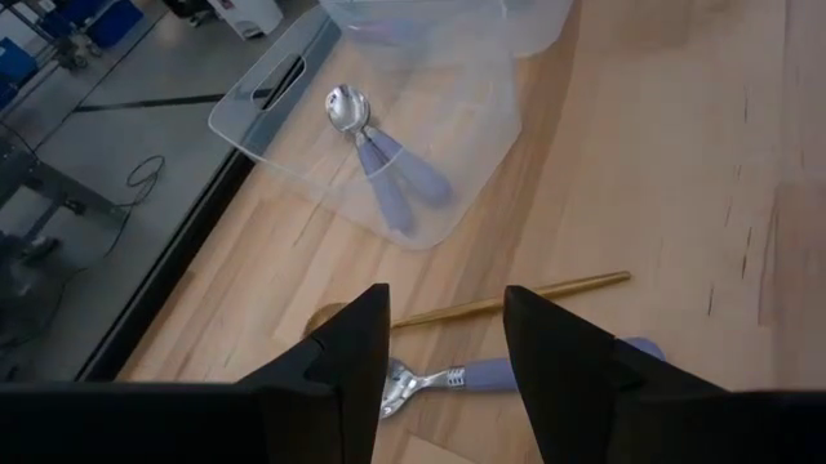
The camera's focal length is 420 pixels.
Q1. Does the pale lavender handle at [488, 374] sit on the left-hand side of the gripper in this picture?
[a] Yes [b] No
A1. b

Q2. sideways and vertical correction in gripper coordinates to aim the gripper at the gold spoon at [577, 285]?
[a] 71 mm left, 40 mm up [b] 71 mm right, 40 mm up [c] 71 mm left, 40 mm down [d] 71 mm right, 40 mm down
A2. d

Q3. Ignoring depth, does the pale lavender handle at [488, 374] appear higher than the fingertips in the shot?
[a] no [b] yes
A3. a

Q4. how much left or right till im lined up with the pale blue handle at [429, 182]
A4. 2 mm left

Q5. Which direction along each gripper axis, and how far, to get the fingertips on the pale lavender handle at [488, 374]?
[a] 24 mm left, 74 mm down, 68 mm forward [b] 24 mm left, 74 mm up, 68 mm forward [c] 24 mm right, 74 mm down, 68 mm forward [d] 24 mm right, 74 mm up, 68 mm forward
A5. c

